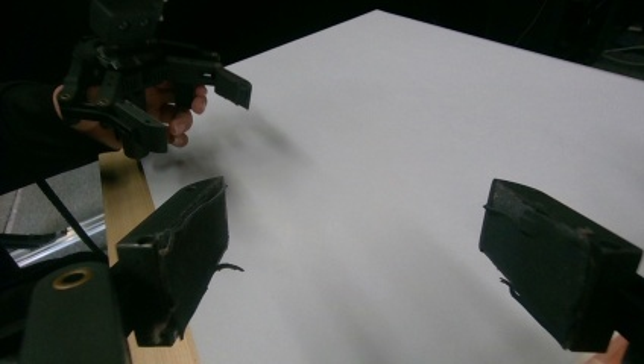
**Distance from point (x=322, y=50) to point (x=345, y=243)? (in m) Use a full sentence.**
Between point (x=345, y=243) and point (x=322, y=50), the distance is 0.39 metres.

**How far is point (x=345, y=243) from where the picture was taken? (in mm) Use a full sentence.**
The depth of point (x=345, y=243) is 261 millimetres.

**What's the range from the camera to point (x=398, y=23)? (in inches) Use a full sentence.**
The range from the camera to point (x=398, y=23) is 23 inches.

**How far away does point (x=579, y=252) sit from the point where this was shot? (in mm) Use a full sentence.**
In this image, the depth of point (x=579, y=252) is roughly 64 millimetres.

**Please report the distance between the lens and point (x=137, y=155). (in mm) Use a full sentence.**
The z-distance from the camera to point (x=137, y=155) is 312 millimetres.

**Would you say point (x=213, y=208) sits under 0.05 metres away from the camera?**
no

